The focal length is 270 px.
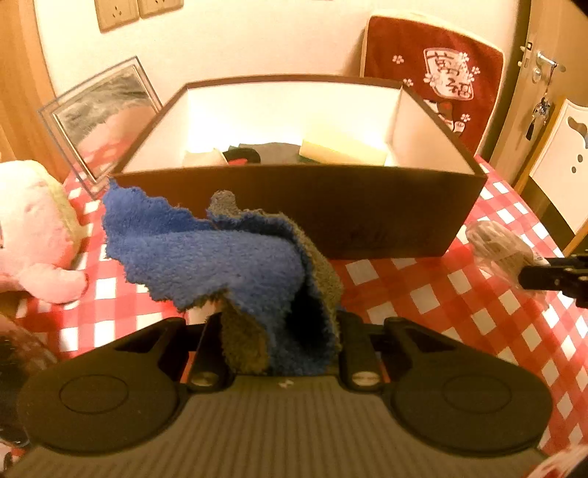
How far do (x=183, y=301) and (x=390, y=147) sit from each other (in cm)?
45.7

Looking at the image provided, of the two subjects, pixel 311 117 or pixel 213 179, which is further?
pixel 311 117

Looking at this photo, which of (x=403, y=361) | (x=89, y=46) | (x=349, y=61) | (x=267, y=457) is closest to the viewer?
(x=267, y=457)

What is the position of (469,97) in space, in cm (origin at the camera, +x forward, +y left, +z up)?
(33.0, -29.6, 22.0)

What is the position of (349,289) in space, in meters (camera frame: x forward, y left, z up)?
(0.267, -0.064, -0.055)

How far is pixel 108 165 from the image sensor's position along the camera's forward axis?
37.6 centimetres

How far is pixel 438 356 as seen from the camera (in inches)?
2.49

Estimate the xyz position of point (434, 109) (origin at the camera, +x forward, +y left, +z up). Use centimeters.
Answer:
(37.0, -24.5, 20.5)

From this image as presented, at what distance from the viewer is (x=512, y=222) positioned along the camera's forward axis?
0.32 m

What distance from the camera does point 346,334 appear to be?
8.2cm

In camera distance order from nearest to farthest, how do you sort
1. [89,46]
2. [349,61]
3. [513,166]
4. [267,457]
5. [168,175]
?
1. [267,457]
2. [168,175]
3. [89,46]
4. [349,61]
5. [513,166]

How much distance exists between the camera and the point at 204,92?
0.38 metres

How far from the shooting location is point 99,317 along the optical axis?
0.780 feet

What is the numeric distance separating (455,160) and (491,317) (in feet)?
0.58

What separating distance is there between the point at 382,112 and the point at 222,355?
439 millimetres

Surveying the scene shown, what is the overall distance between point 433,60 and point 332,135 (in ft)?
0.69

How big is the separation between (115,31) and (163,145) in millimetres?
325

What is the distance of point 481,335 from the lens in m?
0.22

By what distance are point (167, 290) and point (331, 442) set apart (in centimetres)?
5.1

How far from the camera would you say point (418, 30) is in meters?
0.29

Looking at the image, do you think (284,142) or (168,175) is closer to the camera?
(168,175)

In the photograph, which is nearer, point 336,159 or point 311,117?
point 336,159

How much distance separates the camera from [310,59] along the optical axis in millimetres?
502
